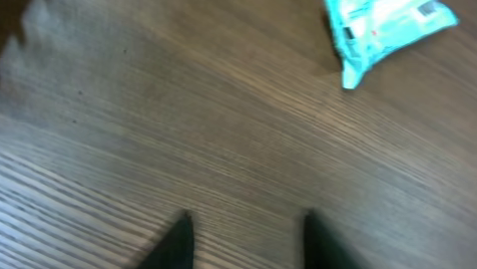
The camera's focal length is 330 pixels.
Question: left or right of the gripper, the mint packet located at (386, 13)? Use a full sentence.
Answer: To reach the mint packet located at (386, 13), the hand has to go right.

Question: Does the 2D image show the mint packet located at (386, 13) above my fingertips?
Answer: Yes.

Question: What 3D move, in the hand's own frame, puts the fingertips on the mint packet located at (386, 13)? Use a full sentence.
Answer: The TCP reaches the mint packet located at (386, 13) after a tool-frame translation of 0.110 m right, 0.028 m up and 0.201 m forward.

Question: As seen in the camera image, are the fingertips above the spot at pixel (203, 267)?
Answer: Yes.

